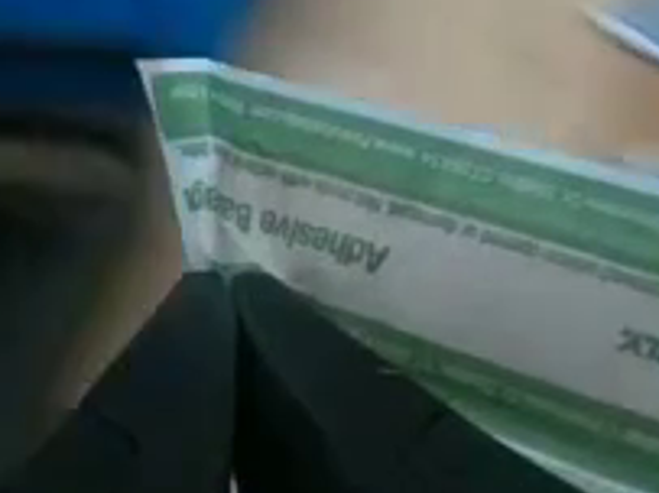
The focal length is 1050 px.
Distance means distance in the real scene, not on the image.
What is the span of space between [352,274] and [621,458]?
33 mm

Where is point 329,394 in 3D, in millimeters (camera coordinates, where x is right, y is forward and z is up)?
(0, 80, -11)

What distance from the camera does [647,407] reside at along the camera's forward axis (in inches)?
4.55

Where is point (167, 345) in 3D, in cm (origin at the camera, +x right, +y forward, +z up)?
(-1.4, 8.7, -0.8)

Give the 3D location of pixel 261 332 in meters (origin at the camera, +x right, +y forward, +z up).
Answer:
(-0.006, 0.091, -0.007)

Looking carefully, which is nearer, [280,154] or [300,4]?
[280,154]

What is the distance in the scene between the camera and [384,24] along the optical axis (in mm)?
346

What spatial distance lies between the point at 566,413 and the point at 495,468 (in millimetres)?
49

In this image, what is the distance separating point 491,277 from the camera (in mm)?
117

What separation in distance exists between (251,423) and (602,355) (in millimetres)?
43

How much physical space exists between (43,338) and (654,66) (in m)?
0.190

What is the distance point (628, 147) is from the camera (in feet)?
0.975

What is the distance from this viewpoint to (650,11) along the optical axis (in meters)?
0.337

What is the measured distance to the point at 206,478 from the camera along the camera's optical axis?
6.6cm

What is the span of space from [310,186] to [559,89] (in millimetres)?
210

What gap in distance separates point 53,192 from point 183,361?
0.719 ft

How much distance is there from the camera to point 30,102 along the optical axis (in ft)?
0.899

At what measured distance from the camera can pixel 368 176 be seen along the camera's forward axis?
4.68 inches

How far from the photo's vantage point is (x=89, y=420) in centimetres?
7.3
